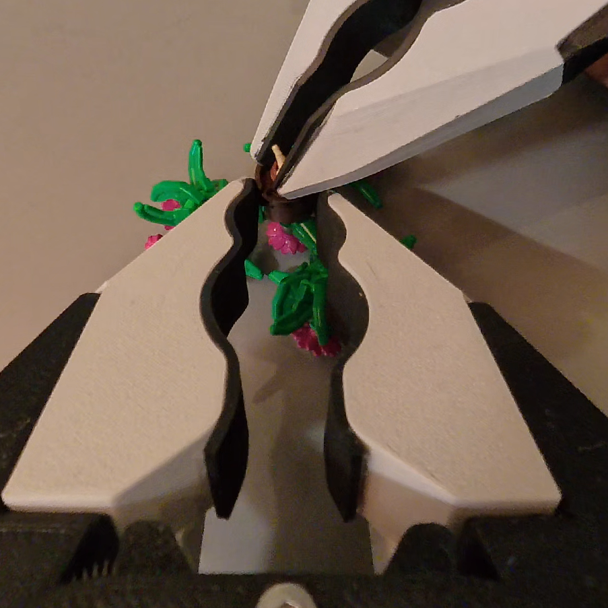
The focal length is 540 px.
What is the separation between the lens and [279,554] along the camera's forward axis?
0.497 ft

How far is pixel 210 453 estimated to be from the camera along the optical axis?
72 mm

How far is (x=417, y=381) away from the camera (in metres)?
0.082

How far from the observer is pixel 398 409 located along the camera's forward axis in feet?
0.255

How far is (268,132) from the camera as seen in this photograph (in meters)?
0.125

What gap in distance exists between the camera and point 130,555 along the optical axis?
6.1 cm
